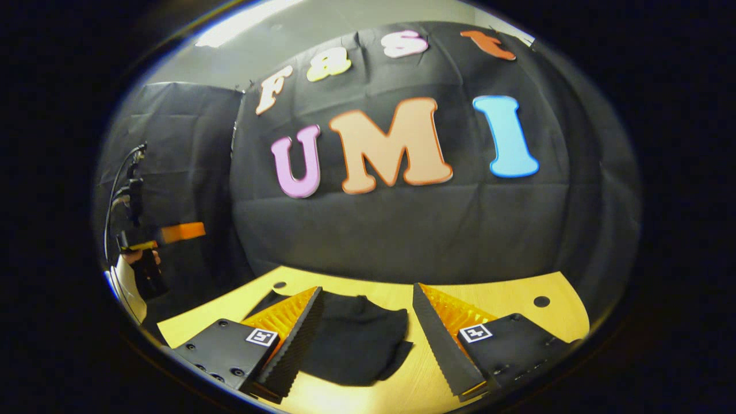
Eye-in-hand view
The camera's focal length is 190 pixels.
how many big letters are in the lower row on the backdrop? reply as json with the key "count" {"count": 3}
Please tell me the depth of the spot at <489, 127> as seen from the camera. 35.7 cm
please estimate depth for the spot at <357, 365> 21.8 cm
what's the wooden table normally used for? putting things on and working at
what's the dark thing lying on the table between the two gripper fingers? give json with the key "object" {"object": "black cloth"}
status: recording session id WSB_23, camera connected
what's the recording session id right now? the recording session id is WSB_23.
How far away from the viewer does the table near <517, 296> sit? 32.9 cm
